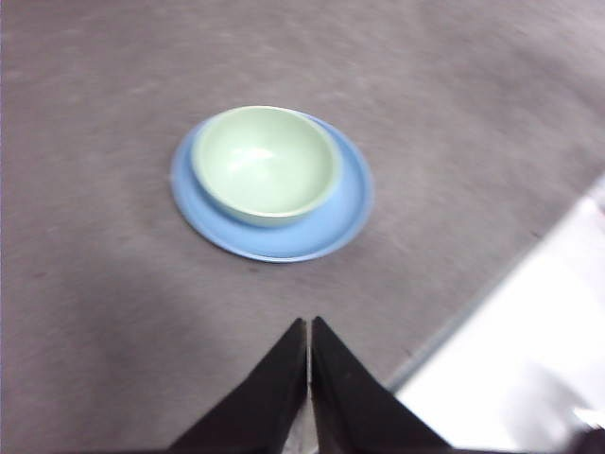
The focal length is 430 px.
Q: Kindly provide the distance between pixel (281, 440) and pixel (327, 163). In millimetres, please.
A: 383 millimetres.
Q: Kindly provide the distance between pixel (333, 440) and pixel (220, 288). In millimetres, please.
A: 318 millimetres.
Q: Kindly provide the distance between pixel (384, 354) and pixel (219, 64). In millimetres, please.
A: 416 millimetres.
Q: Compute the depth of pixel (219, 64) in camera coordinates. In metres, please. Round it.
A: 0.56 metres.
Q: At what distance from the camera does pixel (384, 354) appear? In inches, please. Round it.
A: 15 inches.
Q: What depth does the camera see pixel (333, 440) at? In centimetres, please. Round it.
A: 9 centimetres.
